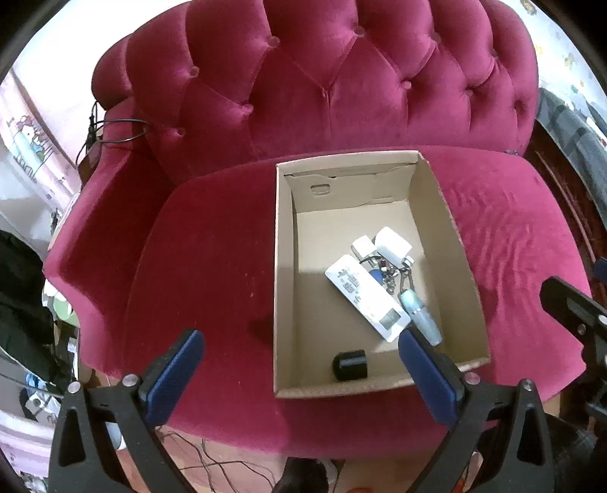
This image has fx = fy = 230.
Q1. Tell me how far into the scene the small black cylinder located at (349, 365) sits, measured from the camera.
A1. Approx. 25.7 centimetres

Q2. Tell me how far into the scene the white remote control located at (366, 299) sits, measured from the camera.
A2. Approx. 30.5 centimetres

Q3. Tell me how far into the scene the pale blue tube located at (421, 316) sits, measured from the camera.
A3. Approx. 27.6 centimetres

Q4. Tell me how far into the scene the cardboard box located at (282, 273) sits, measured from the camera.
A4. Approx. 26.0 centimetres

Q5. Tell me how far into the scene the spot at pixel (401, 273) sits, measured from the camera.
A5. Approx. 32.9 centimetres

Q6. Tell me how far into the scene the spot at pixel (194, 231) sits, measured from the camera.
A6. Approx. 45.7 centimetres

